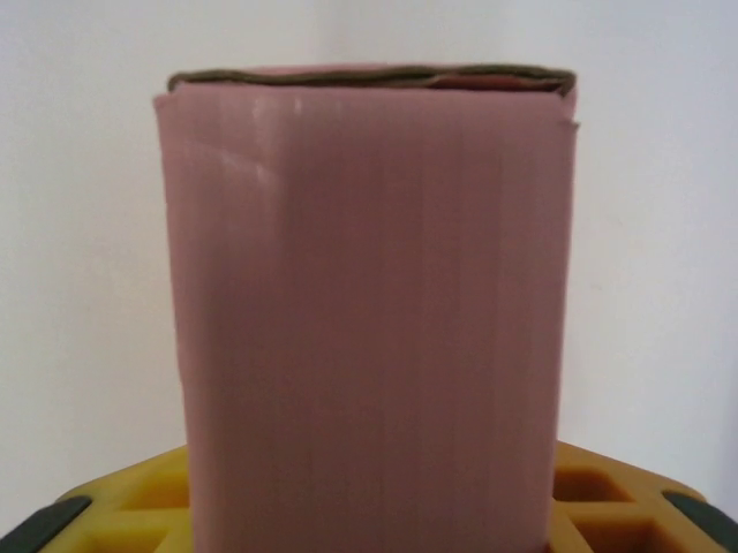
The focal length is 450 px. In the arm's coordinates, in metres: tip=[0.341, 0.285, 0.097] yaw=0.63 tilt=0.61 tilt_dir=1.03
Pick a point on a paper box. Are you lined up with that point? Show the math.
Paper box: at (369, 311)
Spot straight below the gripper: (256, 338)
Offset right in the image ≈ -0.021 m, ignoring height (the point only appears right of the landing spot because of the viewpoint)
Offset up in the image ≈ 0.041 m
Image right, in the arm's axes = (cos(yaw), sin(yaw)) = (cos(0.63), sin(0.63)) = (0.808, 0.589)
Image up, in the arm's axes = (-sin(yaw), cos(yaw)) = (-0.589, 0.808)
Move = offset right × image right + offset up × image up = -0.021 × (0.808, 0.589) + 0.041 × (-0.589, 0.808) = (-0.041, 0.021) m
Target = tip + move = (0.341, 0.285) + (-0.041, 0.021) = (0.300, 0.306) m
Length of the move = √((-0.041)² + 0.021²) = 0.046 m
Lined up (within 0.02 m)? 0.046 ≥ 0.02, so no
